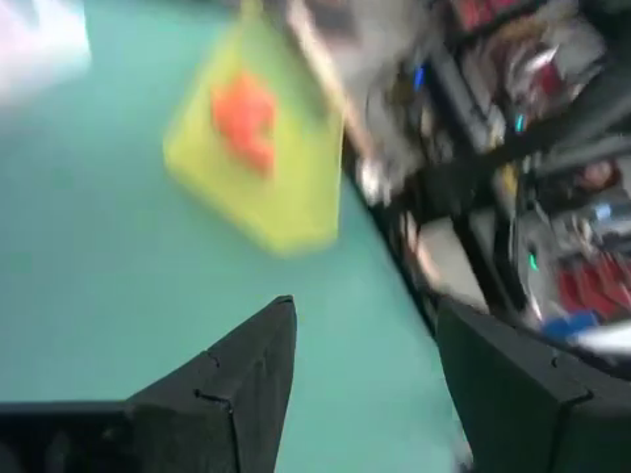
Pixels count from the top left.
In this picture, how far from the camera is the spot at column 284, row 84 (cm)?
around 60.0 centimeters
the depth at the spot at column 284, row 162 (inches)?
around 21.7 inches
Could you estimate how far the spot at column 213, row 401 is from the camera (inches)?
around 2.3 inches
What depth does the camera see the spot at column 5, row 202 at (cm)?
around 27.5 centimeters
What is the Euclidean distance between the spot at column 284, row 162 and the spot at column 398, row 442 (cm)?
around 37.1 centimeters
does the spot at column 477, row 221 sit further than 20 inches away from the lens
yep
